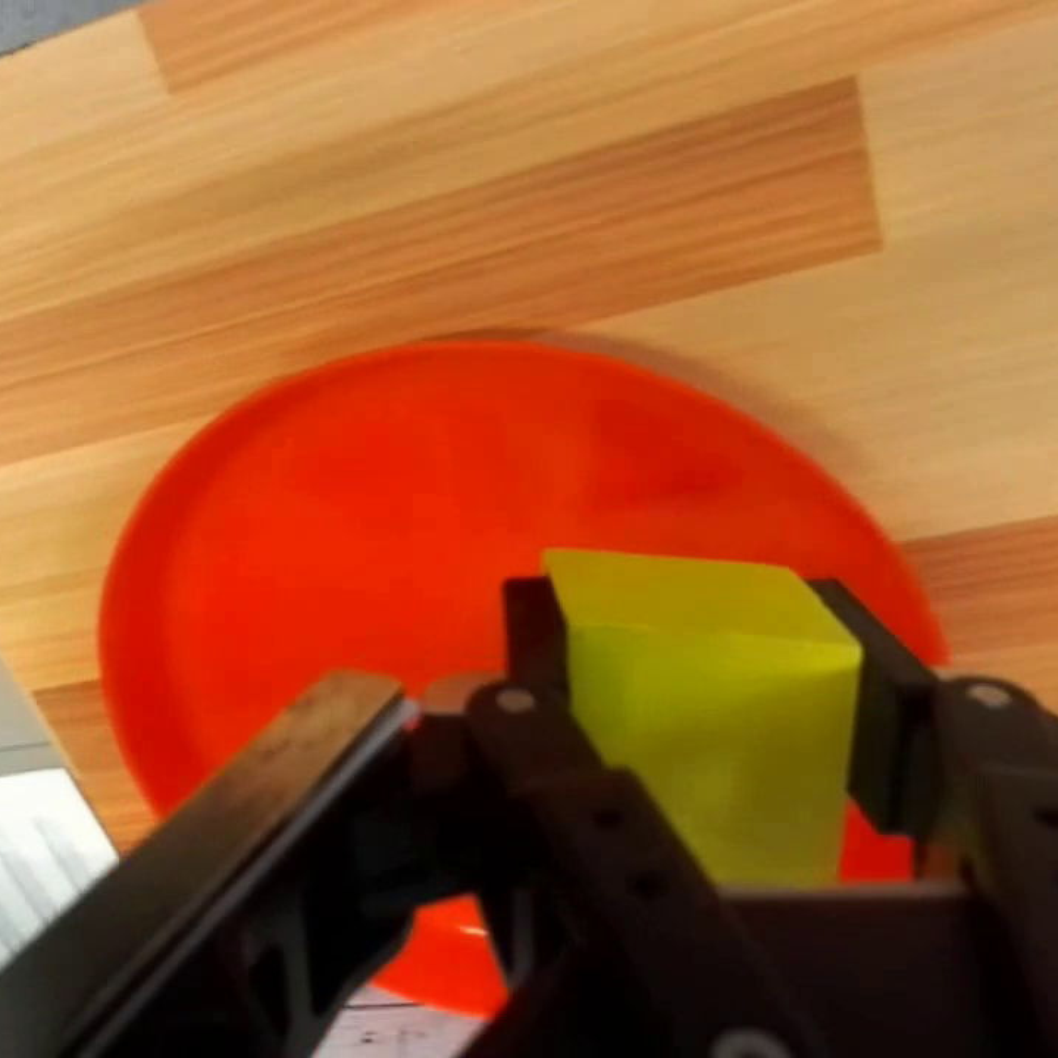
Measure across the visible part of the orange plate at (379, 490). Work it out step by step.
Physical span ≈ 15.7 cm
Opposite edges: (102, 616), (824, 473)
Span in the image = √((824 − 102)² + (616 − 473)²) = 736 px
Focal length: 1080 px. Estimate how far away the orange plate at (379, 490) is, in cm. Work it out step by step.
Depth = focal length × physical span / span in the image = 1080 × 15.7 / 736 = 23.0 cm
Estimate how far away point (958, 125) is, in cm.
17.8
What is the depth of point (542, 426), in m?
0.21
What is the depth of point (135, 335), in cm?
22.2
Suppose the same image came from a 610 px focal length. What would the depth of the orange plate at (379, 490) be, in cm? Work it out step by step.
Depth = focal length × physical span / span in the image = 610 × 15.7 / 736 = 13.0 cm
